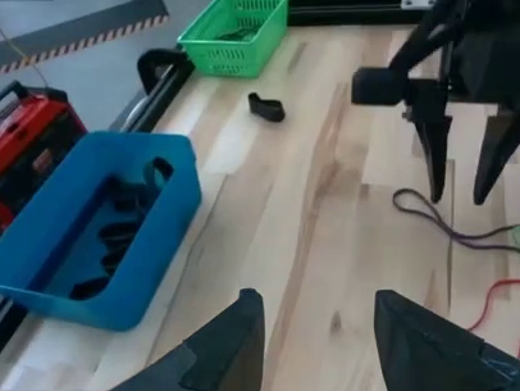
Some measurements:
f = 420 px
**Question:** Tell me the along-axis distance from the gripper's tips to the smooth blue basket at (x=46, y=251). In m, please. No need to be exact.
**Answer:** Estimated 0.26 meters.

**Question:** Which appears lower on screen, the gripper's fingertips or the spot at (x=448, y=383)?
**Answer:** The spot at (x=448, y=383) is lower in the camera image.

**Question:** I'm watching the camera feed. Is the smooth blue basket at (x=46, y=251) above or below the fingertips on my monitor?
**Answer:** The smooth blue basket at (x=46, y=251) appears above the fingertips in the shot.

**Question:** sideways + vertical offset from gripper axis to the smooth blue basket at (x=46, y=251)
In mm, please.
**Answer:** Go 234 millimeters to the left and 93 millimeters down.

